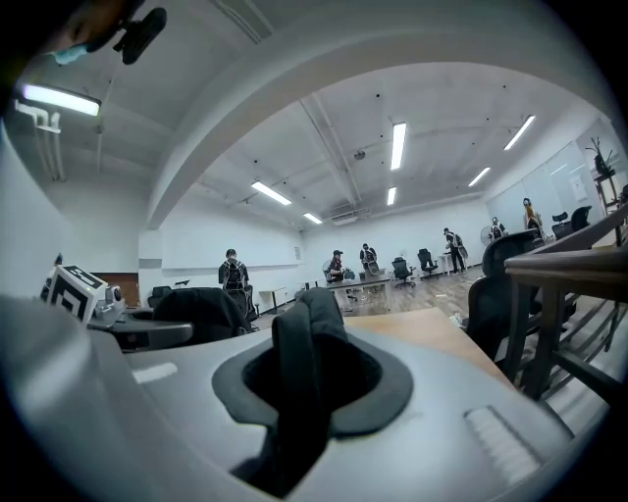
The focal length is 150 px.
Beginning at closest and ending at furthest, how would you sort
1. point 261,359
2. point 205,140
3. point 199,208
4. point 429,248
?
point 261,359 → point 205,140 → point 199,208 → point 429,248

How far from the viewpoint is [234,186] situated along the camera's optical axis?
3.280 m

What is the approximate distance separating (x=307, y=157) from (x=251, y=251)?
295.7cm

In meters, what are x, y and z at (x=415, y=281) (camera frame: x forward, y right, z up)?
(5.050, 3.954, -1.201)

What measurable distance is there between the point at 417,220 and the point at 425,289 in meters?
2.939

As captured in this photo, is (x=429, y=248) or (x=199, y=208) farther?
(x=429, y=248)

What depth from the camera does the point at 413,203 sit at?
5.084m

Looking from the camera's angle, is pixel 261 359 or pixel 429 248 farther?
pixel 429 248

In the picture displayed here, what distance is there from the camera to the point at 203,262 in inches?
113.32

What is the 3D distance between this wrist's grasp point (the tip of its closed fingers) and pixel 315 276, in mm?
6386

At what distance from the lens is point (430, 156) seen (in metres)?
3.289

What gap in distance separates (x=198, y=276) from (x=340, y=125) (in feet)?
14.044

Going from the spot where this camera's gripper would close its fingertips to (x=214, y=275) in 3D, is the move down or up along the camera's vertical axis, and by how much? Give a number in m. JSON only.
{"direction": "down", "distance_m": 0.511}

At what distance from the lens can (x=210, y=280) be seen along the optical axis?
9.727 feet

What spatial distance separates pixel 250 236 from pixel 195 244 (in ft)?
5.423

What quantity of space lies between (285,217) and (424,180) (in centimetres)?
558.0

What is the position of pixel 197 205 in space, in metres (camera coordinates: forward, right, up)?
(2.873, -2.717, 1.072)

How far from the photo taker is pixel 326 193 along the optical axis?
4.809 m

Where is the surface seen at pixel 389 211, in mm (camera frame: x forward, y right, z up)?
(5452, 3007, 1593)

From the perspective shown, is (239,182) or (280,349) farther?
(239,182)

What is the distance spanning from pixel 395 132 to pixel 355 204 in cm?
397.7

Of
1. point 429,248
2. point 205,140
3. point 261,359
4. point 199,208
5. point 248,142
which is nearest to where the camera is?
point 261,359

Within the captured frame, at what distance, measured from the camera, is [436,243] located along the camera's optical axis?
4.928 m

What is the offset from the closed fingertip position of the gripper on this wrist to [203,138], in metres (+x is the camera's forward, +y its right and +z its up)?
(0.713, -0.842, 0.921)

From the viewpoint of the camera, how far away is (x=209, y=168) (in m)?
2.469

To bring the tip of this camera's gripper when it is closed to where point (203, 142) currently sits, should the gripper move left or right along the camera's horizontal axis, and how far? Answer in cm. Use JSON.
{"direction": "left", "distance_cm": 86.4}

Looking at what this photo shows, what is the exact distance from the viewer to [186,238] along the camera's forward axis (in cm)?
259.0
